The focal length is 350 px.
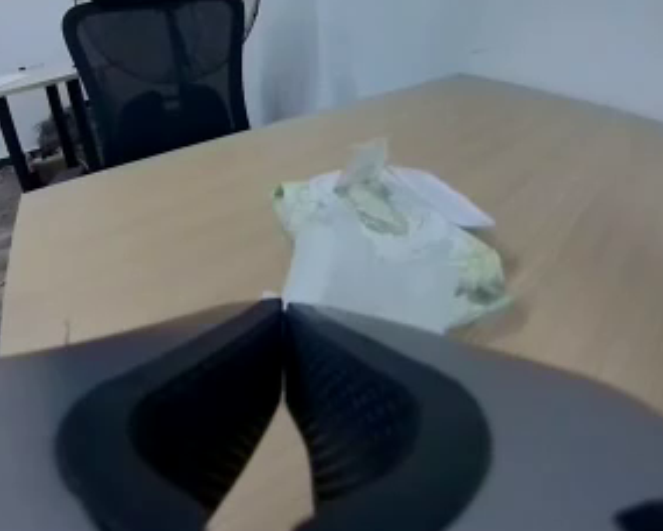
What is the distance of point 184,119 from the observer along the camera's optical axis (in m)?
0.89

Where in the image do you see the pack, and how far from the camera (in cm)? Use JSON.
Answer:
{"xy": [385, 215], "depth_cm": 24.7}

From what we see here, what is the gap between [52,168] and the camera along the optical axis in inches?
71.32

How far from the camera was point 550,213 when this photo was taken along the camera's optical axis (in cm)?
35.1

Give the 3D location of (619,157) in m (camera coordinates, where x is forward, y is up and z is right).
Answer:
(0.430, 0.122, 0.426)

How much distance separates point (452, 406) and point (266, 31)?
1.77 m

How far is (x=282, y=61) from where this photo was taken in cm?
141.6

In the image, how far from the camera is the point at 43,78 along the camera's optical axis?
113.5 cm

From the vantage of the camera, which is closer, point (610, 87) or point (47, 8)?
point (610, 87)

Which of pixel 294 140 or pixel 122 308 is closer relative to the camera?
pixel 122 308

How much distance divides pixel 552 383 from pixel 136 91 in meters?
1.04

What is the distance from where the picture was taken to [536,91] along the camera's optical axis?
2.217ft

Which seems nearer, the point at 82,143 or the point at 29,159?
the point at 82,143

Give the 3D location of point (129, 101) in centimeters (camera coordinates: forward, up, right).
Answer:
(79.1, 41.7, -55.9)

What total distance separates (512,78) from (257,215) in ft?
2.47

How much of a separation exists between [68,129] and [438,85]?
7.224 feet

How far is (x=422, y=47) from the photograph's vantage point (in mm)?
876

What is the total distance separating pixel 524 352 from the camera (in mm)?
242

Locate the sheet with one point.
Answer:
[347,266]
